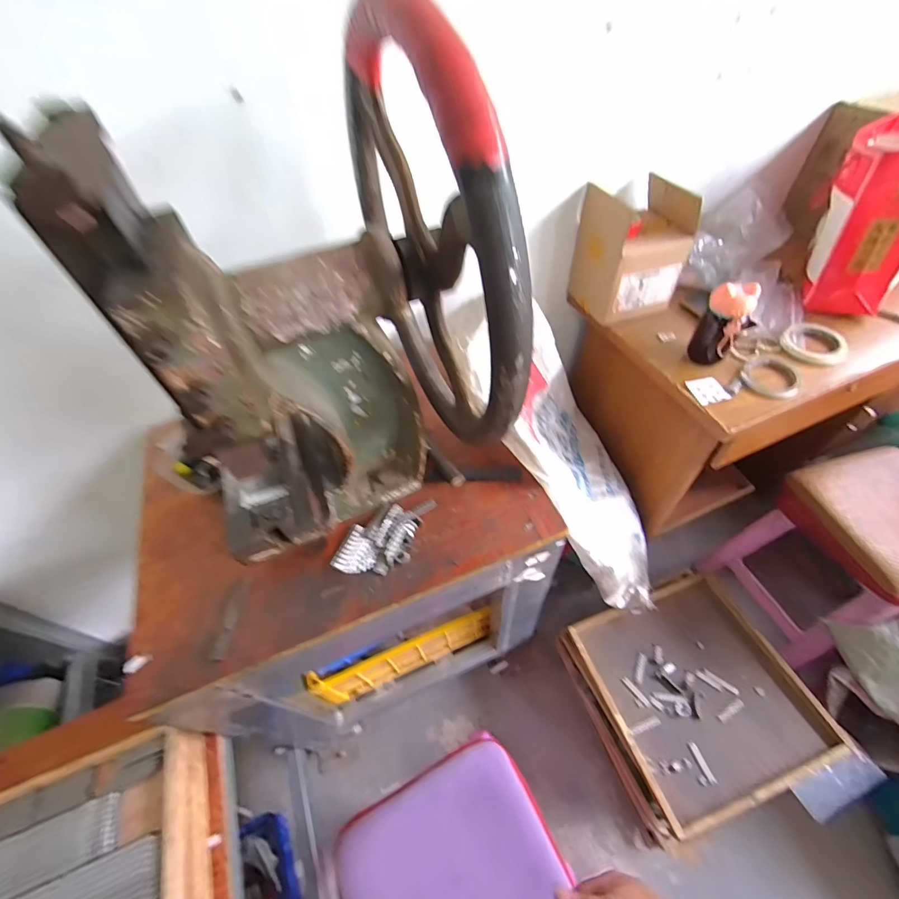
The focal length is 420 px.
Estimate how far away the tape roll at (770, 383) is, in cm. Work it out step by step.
Opposite edges: (738, 377), (799, 377)
Physical size ≈ 10.8 cm
Apparent size = 799 - 738 = 61 px
Depth = focal length × physical size / apparent size = 420 × 10.8 / 61 = 74.4 cm
